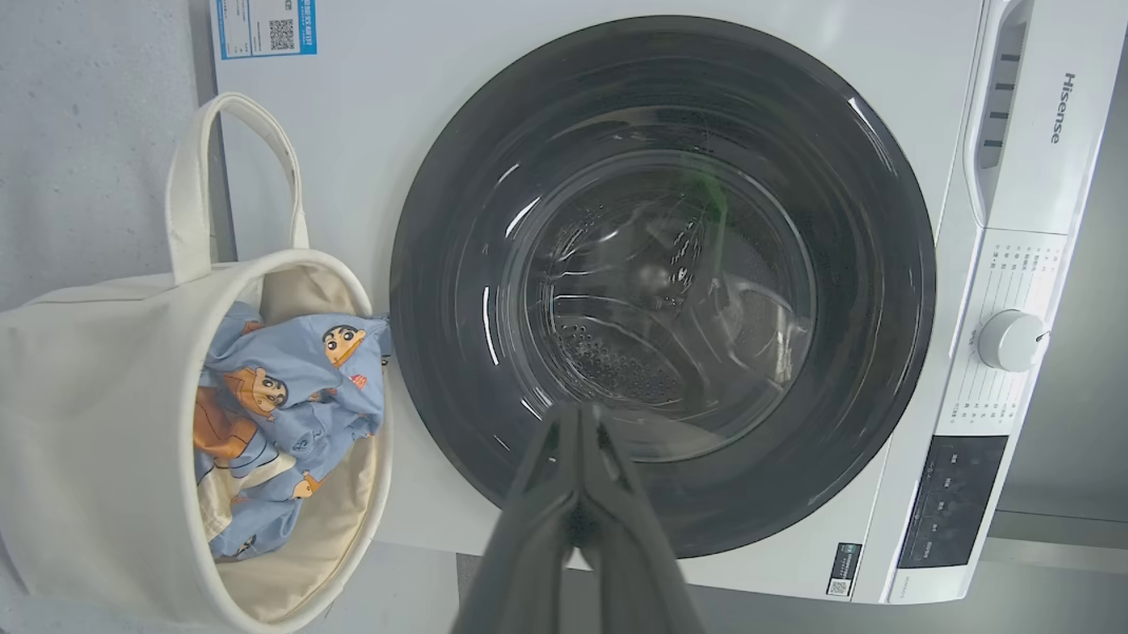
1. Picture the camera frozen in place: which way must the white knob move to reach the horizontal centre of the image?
left
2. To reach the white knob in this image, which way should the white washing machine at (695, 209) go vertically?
down
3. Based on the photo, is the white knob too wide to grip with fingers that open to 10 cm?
no
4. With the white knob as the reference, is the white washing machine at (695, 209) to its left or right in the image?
left
